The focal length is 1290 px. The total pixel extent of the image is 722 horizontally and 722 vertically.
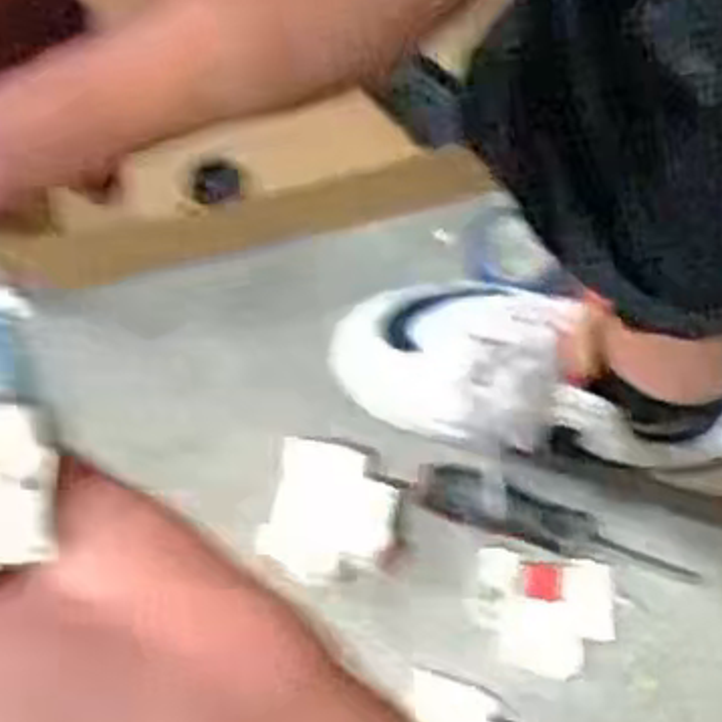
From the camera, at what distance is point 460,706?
73.9 centimetres

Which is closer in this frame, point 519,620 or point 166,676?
point 166,676

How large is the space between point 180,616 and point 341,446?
0.596 m

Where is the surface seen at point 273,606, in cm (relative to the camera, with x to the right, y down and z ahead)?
(-1.3, 3.7, 19.8)

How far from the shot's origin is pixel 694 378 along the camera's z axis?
2.234 ft

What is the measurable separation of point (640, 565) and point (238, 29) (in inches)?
23.63

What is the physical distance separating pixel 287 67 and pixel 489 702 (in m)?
0.566

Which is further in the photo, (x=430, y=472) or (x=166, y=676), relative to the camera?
(x=430, y=472)

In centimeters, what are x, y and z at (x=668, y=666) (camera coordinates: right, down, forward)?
(17.9, 17.8, 74.7)

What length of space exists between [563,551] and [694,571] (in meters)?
0.079

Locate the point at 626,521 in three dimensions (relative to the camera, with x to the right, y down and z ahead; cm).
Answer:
(16.1, 9.7, 78.1)

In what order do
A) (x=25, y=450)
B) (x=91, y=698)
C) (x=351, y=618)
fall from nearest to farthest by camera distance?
(x=91, y=698), (x=25, y=450), (x=351, y=618)

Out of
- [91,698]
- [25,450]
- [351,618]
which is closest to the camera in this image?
[91,698]

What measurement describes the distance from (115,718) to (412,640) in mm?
603

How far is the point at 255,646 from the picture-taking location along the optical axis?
187 mm

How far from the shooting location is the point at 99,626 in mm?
178

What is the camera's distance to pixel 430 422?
0.786 m

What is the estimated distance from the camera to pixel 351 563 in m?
0.763

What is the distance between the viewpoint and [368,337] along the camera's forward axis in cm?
79.2

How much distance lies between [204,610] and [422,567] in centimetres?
58.6

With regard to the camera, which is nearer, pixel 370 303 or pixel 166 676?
pixel 166 676

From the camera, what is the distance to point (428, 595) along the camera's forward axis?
0.764 meters

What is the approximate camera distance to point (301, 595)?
76.7cm
